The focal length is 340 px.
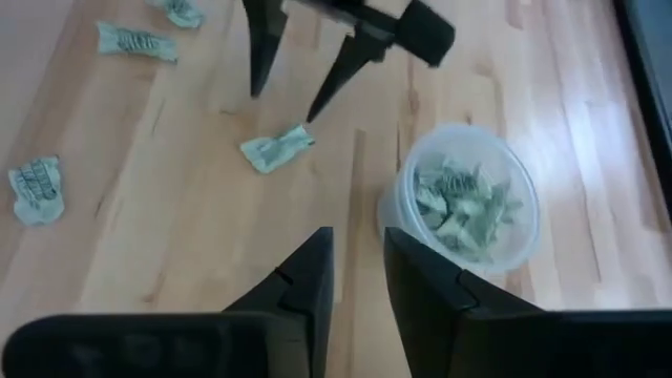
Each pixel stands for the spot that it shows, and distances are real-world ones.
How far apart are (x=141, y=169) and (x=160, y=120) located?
43mm

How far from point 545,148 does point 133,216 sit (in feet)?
1.35

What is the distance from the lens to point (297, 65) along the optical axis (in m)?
0.33

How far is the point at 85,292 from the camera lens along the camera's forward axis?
22.1 centimetres

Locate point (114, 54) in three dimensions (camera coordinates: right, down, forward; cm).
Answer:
(-18.0, -10.8, 27.7)

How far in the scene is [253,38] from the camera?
247 mm

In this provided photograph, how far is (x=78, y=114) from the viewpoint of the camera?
25.4 centimetres

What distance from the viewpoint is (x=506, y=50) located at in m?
0.42

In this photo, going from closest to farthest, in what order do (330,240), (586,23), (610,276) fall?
(330,240), (610,276), (586,23)

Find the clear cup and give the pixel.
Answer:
(462, 200)

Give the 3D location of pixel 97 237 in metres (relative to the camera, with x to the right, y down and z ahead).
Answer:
(-0.163, 0.035, 0.233)

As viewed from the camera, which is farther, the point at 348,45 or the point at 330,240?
the point at 348,45

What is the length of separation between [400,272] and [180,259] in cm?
20.2

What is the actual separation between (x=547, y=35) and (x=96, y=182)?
1.780ft

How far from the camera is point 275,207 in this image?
275 millimetres

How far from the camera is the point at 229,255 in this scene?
0.25 metres

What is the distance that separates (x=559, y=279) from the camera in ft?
1.09

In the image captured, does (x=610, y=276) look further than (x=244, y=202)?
Yes
